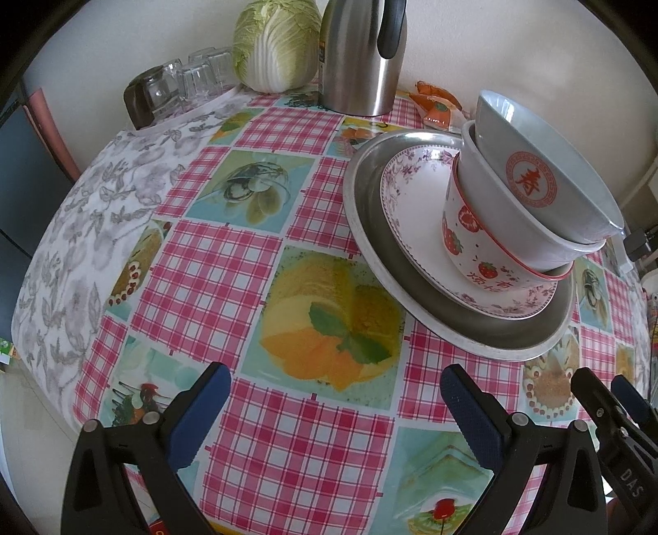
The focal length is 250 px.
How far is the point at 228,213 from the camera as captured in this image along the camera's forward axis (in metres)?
0.23

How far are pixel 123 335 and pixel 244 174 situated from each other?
0.21m

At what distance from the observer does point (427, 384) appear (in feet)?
0.58

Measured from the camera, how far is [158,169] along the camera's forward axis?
0.26m

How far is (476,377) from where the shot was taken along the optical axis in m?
0.18

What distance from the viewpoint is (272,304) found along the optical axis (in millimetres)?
198

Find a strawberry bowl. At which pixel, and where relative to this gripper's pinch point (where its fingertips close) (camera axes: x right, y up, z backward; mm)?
[464, 246], offset (85, 62, -14)

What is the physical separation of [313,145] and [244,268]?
0.18 m

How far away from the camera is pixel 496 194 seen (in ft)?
0.32

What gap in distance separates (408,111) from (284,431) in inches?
18.58

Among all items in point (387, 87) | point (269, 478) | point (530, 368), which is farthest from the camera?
point (387, 87)

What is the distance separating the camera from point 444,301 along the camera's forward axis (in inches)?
5.67

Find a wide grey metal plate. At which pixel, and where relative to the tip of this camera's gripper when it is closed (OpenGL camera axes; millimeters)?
(365,214), offset (22, 85, -33)

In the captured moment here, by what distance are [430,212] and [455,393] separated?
16.5cm

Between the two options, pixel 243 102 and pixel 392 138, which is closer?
pixel 392 138

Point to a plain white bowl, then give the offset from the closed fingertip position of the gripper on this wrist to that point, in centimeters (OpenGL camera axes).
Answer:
[493,197], offset (8.1, 8.1, 2.8)

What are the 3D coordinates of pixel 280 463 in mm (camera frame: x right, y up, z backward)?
(-37, -125, -148)

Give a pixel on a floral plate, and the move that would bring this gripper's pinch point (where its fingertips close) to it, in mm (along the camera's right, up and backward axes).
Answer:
(411, 193), offset (70, 120, -75)

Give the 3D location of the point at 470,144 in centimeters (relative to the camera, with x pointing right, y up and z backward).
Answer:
(7.4, 7.8, -10.5)

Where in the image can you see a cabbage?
(275, 45)

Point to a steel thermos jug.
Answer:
(357,57)

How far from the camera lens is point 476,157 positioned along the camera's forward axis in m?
0.10
